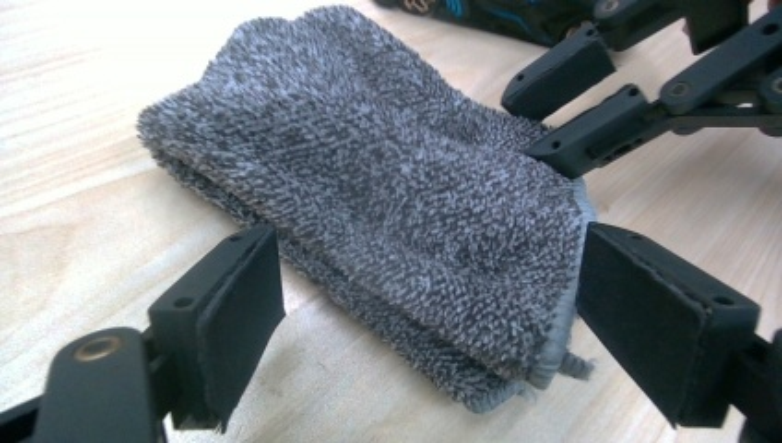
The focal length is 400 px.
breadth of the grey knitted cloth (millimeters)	114
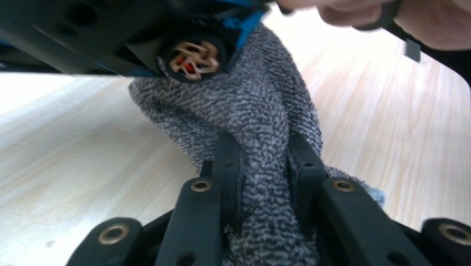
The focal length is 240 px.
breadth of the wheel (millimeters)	20
